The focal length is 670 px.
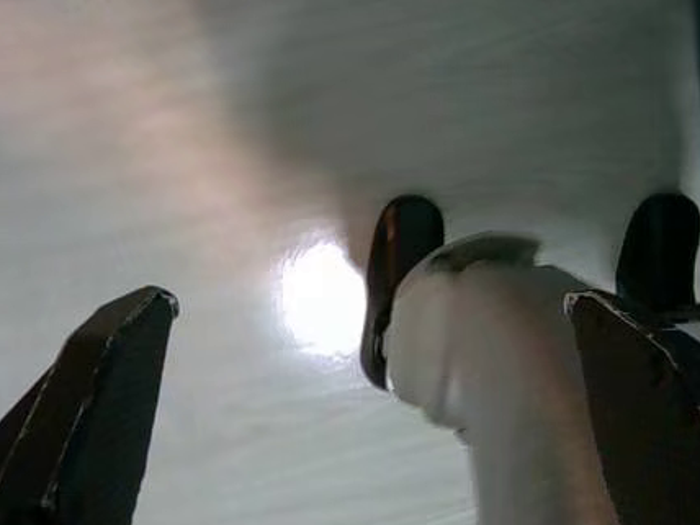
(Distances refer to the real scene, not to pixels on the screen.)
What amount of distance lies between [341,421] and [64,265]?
298 mm

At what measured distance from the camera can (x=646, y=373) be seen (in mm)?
88

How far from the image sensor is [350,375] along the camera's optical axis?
0.651m

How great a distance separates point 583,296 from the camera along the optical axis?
4.39 inches

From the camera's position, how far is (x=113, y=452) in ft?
0.267

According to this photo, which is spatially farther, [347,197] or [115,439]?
[347,197]

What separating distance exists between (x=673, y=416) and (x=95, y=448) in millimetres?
68

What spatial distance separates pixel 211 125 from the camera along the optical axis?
0.592m

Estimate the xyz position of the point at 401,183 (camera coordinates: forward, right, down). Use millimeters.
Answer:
(626, 47, -74)

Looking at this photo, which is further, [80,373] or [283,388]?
[283,388]

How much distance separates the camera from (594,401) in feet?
0.340

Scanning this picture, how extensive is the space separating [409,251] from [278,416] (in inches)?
8.28

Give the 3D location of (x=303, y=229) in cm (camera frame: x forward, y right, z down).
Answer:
(61.9, -4.4, -3.1)

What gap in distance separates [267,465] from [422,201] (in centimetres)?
29.7

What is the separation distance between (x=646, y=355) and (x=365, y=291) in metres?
0.548

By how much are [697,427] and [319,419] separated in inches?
23.46

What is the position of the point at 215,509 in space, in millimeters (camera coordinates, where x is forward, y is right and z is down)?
(660, -133, 243)

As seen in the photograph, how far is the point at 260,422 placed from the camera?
64.8 cm

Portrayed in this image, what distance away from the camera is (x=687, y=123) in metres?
0.645

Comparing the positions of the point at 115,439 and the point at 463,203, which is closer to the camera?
the point at 115,439

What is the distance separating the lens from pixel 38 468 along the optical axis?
6.9 cm
